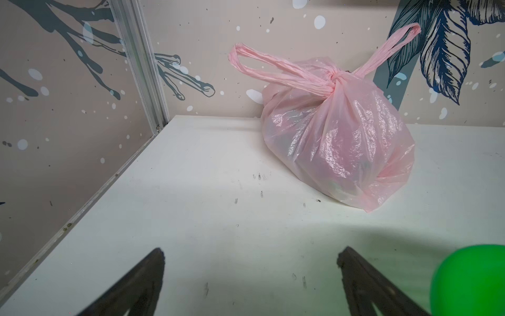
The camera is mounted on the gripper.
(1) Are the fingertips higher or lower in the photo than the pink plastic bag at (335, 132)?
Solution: lower
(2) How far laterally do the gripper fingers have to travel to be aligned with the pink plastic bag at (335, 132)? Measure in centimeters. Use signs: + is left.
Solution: -10.9
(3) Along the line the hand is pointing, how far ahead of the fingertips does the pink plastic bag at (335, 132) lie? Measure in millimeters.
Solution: 154
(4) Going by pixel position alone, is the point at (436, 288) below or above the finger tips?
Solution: below
